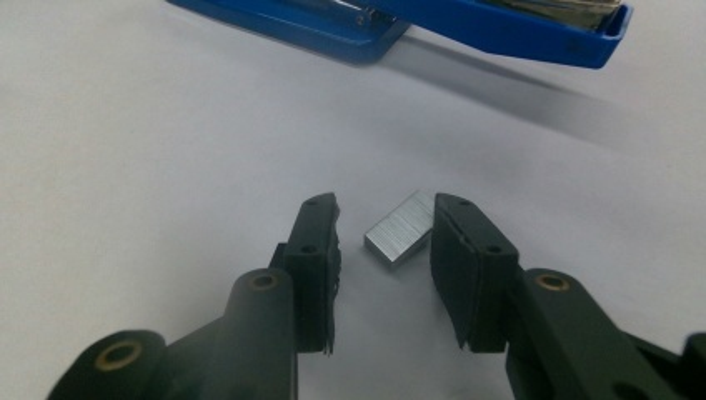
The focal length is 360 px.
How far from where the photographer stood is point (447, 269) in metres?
0.083

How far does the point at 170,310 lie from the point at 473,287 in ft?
0.283

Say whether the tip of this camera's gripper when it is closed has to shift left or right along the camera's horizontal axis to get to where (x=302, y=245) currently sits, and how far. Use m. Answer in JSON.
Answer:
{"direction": "left", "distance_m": 0.019}

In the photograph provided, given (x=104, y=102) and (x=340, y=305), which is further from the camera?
(x=104, y=102)

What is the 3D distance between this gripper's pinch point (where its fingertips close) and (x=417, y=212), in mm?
13

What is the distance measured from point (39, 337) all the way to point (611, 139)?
201 millimetres

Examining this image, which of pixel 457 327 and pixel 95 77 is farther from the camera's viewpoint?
pixel 95 77

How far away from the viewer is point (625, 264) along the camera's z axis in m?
0.111

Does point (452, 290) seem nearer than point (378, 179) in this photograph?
Yes

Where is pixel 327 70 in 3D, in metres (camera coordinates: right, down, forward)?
(-0.011, -0.058, 0.160)

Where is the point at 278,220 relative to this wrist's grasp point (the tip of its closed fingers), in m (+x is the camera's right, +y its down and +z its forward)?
(-0.033, -0.001, 0.009)

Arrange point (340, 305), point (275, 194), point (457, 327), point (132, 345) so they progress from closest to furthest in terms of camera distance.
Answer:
point (132, 345) → point (457, 327) → point (340, 305) → point (275, 194)

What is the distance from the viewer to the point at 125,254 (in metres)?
0.116

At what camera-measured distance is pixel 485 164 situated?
132 mm

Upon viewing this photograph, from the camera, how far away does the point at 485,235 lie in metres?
0.075

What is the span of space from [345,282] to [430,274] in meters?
0.026

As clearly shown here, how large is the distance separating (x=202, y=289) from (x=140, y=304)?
0.72 inches

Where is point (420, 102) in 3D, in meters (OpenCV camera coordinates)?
(0.028, -0.040, 0.149)

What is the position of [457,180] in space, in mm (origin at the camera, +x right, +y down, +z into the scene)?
(37, -7, 128)

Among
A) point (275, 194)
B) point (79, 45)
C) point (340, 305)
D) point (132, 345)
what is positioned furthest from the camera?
point (79, 45)

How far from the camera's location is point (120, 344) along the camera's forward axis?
0.056 meters

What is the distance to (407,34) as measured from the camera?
17.3 cm

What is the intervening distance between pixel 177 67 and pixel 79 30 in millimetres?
65

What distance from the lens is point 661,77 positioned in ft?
0.506

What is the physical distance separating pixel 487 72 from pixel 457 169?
0.056 m

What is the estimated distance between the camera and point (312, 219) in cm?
8.4

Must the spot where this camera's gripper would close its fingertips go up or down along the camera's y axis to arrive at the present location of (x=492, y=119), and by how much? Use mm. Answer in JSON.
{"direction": "up", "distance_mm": 41}
